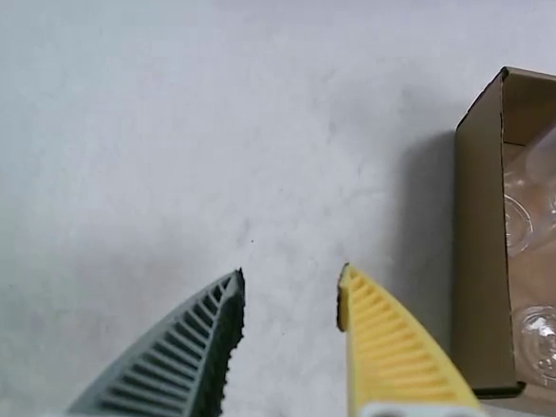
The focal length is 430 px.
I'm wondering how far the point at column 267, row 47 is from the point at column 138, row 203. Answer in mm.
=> 136
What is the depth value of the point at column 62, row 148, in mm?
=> 231
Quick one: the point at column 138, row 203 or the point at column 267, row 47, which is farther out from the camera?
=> point at column 267, row 47
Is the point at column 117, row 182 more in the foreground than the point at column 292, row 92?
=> yes
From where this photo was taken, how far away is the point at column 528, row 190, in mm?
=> 246
